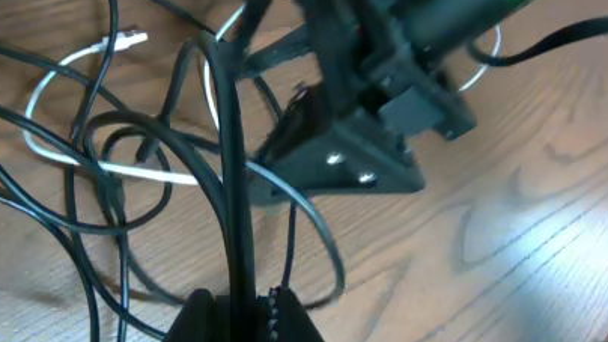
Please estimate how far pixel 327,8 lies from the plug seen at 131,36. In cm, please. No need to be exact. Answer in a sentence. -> The distance separating pixel 327,8 and the plug seen at 131,36 is roughly 16cm.
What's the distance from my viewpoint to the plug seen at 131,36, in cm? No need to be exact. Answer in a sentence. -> Looking through the camera, the plug seen at 131,36 is about 29cm away.
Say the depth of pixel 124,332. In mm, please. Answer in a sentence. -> From where the picture was taken, pixel 124,332 is about 277mm away.
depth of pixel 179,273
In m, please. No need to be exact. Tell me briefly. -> The distance between the lens and pixel 179,273 is 0.30m.
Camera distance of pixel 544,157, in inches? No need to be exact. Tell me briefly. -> Looking through the camera, pixel 544,157 is about 20in away.
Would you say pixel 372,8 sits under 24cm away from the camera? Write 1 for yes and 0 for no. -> 1
